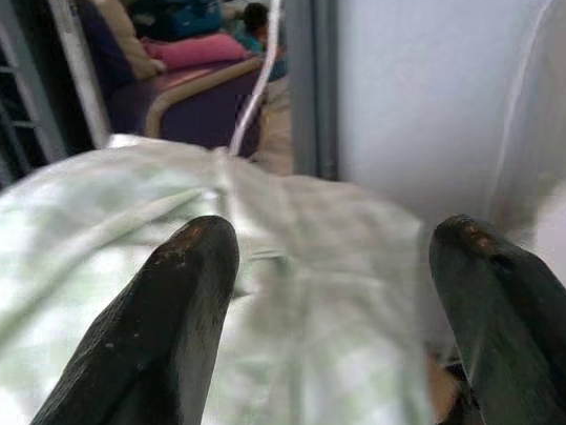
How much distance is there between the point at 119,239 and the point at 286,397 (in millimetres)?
108

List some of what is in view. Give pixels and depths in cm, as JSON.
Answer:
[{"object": "checked cloth", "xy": [313, 308], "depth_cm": 22.8}]

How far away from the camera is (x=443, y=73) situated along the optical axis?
705mm

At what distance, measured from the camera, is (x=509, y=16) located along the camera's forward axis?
2.042 feet

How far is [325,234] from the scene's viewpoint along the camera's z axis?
0.911ft

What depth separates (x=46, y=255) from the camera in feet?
0.66

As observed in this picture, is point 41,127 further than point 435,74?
Yes

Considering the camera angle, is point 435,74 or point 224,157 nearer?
point 224,157

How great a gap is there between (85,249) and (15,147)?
108.4cm

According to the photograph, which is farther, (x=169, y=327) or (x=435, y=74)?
(x=435, y=74)

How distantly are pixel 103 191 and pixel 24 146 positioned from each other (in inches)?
41.32

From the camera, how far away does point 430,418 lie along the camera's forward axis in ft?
0.73

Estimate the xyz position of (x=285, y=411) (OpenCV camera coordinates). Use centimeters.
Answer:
(0.1, 8.8, 18.8)

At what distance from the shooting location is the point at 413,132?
0.78 metres

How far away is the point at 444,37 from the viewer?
676 millimetres

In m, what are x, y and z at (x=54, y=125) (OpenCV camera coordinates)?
(-0.544, -0.207, 1.044)

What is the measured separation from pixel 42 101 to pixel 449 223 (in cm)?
112.5

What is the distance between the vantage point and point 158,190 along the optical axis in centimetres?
24.7
